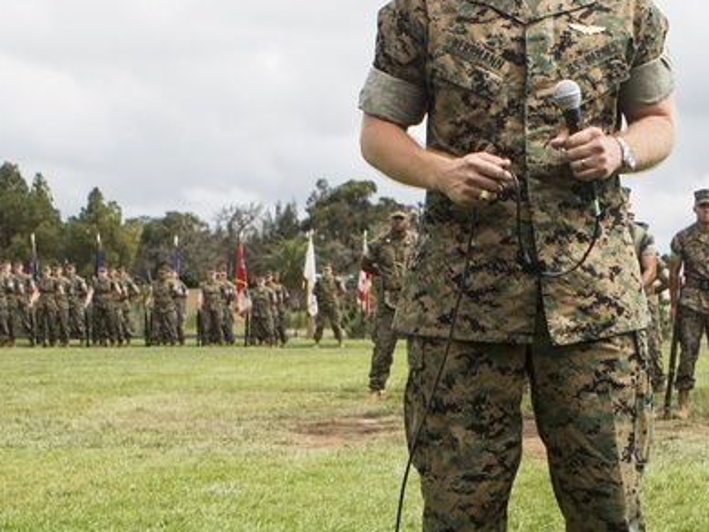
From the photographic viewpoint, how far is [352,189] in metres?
77.7

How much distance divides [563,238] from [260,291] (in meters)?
36.6

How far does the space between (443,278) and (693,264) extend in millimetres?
11648

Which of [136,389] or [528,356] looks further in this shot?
[136,389]

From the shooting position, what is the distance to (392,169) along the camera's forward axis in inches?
149

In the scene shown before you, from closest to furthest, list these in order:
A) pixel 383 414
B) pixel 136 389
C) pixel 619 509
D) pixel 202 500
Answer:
pixel 619 509 → pixel 202 500 → pixel 383 414 → pixel 136 389

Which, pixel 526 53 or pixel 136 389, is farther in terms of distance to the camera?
pixel 136 389

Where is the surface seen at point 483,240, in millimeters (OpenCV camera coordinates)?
(340, -67, 3681)

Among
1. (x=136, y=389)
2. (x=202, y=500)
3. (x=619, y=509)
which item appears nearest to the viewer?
(x=619, y=509)

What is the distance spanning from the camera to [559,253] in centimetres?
363

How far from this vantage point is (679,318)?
48.4ft

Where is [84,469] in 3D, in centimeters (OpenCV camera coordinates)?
(-185, 141, 998)

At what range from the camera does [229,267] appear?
75.6 m

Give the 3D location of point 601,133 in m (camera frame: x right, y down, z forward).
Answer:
(0.63, -0.34, 3.54)

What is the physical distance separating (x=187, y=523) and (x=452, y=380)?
4150mm

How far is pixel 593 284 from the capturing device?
3619 millimetres

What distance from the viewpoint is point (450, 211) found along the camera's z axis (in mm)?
3735

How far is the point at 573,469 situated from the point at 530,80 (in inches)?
40.8

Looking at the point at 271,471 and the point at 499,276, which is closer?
the point at 499,276

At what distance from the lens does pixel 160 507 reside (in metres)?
8.09

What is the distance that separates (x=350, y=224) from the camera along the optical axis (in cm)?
7457

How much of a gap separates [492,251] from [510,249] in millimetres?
49

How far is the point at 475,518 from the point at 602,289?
2.29ft
